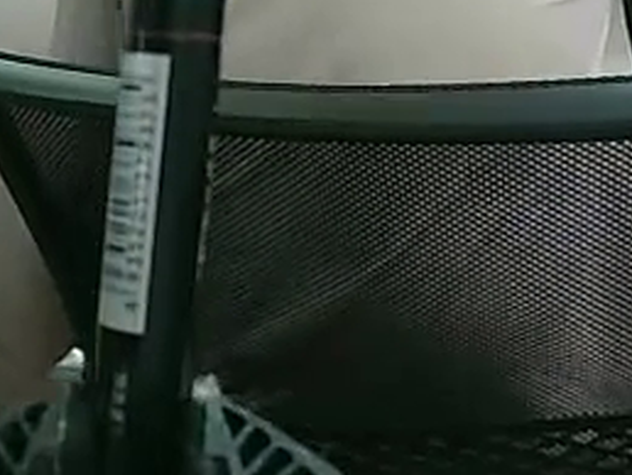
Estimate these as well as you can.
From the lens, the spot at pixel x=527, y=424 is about 692 millimetres away.
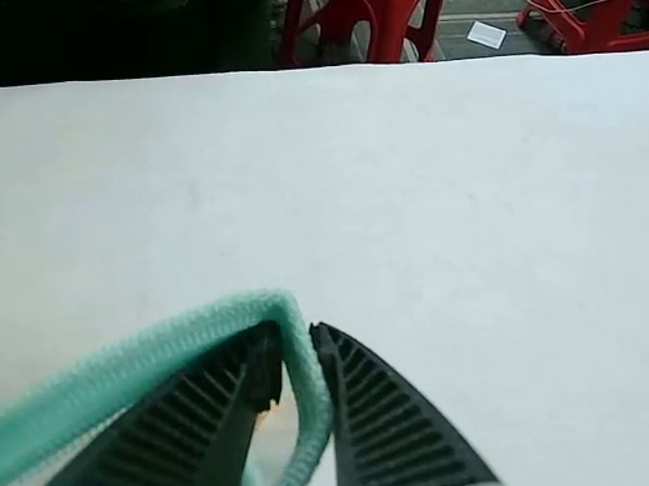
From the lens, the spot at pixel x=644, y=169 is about 353 millimetres away.
